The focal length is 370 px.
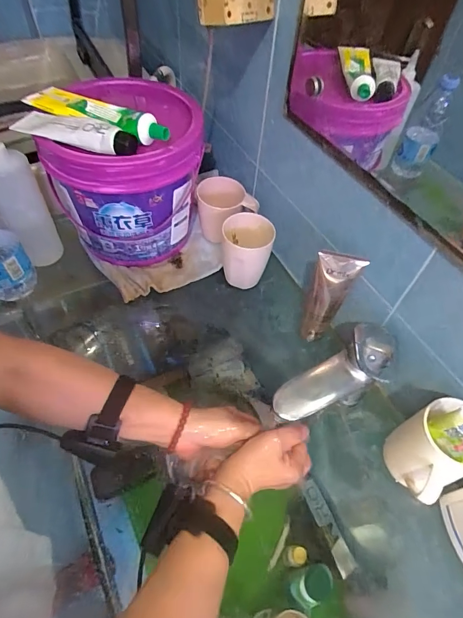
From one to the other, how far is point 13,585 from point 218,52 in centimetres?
81.5

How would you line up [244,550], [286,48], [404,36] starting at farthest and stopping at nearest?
[404,36]
[244,550]
[286,48]

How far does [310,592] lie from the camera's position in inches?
23.22

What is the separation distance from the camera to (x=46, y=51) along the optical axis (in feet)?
3.204

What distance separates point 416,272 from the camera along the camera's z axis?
0.400 metres

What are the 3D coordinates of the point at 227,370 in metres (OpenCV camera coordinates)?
(-0.009, 0.138, 0.836)

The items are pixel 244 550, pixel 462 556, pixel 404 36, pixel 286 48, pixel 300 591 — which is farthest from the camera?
pixel 404 36

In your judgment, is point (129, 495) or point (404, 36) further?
point (404, 36)

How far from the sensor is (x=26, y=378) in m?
0.381

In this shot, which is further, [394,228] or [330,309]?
[330,309]

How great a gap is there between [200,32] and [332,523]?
1.084m

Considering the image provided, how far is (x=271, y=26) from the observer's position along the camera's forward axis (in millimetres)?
500

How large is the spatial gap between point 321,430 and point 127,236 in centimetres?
57.3

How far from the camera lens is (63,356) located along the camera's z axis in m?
0.412

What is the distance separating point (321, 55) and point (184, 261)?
494 mm

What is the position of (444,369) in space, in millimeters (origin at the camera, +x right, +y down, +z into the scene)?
(235, 66, 410)

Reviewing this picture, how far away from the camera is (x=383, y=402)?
52.4 cm

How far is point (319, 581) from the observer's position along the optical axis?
598 millimetres

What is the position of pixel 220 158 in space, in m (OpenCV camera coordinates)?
(-0.024, -0.329, 0.815)

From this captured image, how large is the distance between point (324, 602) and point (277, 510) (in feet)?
0.696

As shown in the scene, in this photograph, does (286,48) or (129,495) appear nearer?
(286,48)

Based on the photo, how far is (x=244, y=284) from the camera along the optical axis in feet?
1.977

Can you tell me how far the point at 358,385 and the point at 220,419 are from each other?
6.70 inches
